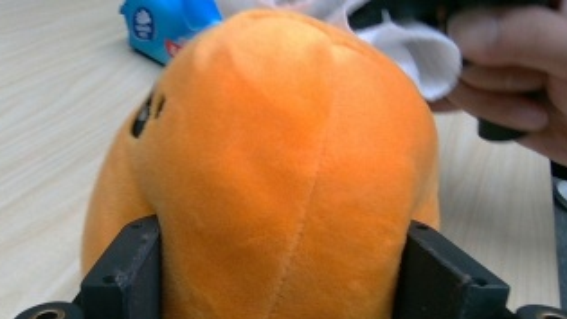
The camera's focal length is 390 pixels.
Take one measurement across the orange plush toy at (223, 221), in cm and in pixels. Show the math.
Actual span ≈ 9.6 cm
Endpoints: (87, 221), (436, 221)
Span in the image = 436 − 87 = 349 px
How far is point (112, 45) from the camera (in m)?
0.379
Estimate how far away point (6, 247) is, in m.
0.199
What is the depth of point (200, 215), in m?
0.080
